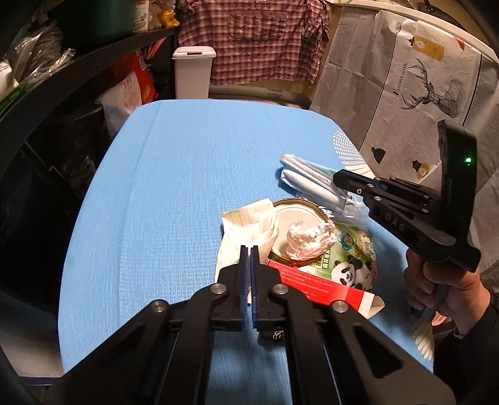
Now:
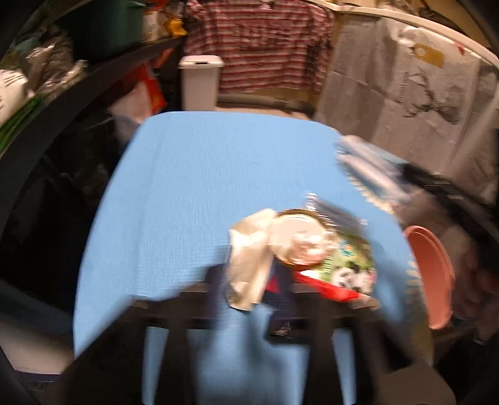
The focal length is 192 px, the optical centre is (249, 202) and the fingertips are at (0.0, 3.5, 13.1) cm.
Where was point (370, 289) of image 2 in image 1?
[371, 286]
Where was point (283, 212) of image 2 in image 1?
[279, 202]
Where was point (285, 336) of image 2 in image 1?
[280, 340]
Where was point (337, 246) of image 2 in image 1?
[337, 240]
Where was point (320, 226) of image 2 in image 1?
[319, 218]
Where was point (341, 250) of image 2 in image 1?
[341, 243]
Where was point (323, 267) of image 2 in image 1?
[322, 262]
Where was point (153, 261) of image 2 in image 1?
[138, 253]
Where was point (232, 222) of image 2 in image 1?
[225, 212]
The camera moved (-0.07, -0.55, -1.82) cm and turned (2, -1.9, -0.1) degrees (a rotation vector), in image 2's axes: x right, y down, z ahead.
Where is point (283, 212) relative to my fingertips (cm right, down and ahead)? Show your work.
In image 1: (279, 202)
Lens distortion: small
Without the rotation = (279, 202) rotated by (-2, 1.9, 0.1) degrees = (286, 209)
Disparity in x = 286 - 283 = 3 px, too small to triangulate
Depth ≈ 23.8 cm
Right of the camera = (x - centre x) × depth / focal length = (283 - 249) × 23.8 / 192 = 4.2 cm
Down from the camera = (y - centre y) × depth / focal length = (212 - 202) × 23.8 / 192 = 1.2 cm
From the fingertips = (right, down, depth) - fingertips = (4.2, 1.2, 23.8) - (0.0, 3.5, 13.1) = (4.2, -2.3, 10.7) cm
Between the fingers? no
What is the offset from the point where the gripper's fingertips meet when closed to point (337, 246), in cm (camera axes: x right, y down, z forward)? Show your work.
In image 1: (337, 240)
Lens distortion: small
Without the rotation = (337, 240) rotated by (-2, 1.9, 0.1) degrees = (345, 248)
Disparity in x = 345 - 337 = 8 px, too small to triangulate
Depth ≈ 21.0 cm
Right of the camera ≈ 10.5 cm
Down from the camera ≈ 5.3 cm
From the fingertips = (right, down, depth) - fingertips = (10.5, 5.3, 21.0) - (0.0, 3.5, 13.1) = (10.5, 1.8, 7.9) cm
Between the fingers? no
